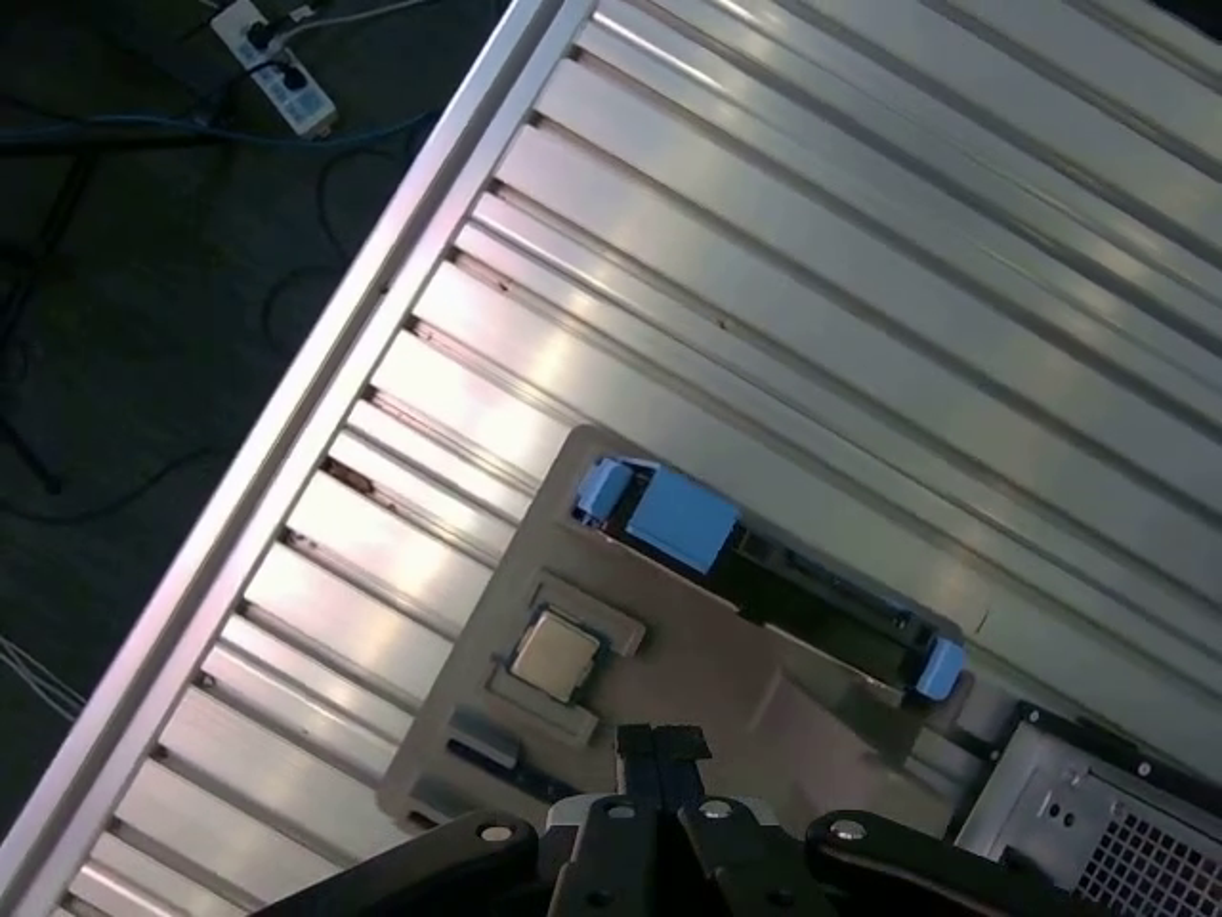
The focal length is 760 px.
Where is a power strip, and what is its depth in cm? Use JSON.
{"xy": [308, 106], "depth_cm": 120.7}
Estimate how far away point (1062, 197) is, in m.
0.383
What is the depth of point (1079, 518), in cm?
37.7
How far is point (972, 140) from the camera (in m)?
0.383
